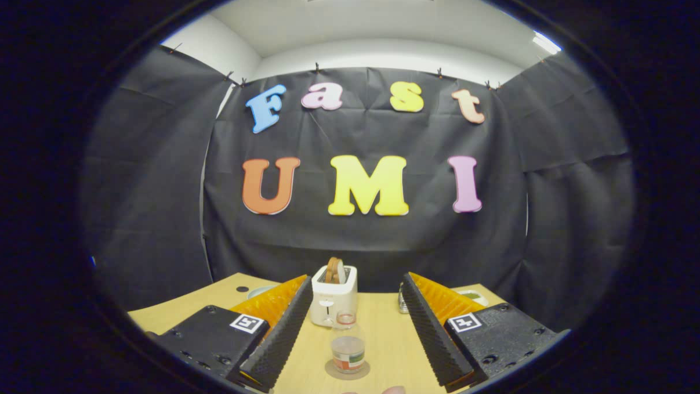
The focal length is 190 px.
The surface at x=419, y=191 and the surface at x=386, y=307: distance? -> 0.563 metres
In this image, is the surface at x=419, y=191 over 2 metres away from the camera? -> No
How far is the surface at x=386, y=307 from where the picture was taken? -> 0.528 metres
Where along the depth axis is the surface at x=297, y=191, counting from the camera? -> 0.869 metres
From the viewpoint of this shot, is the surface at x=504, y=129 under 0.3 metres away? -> No
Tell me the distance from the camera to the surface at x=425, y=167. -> 0.821 metres
